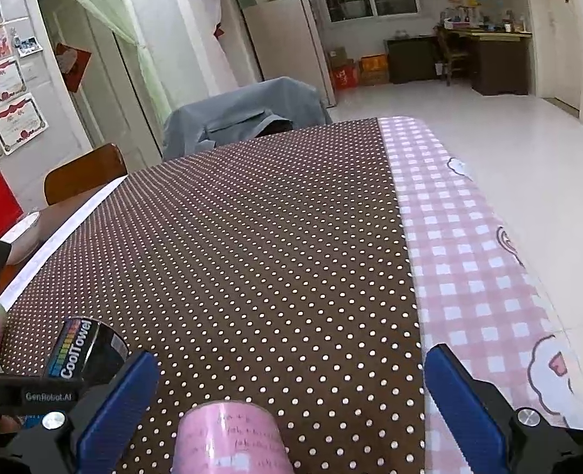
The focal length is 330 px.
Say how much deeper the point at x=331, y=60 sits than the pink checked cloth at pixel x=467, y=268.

About 13.0 feet further away.

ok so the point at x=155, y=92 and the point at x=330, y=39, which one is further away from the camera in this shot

The point at x=330, y=39, by depth.

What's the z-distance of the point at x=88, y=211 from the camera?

Estimated at 2.1 feet.

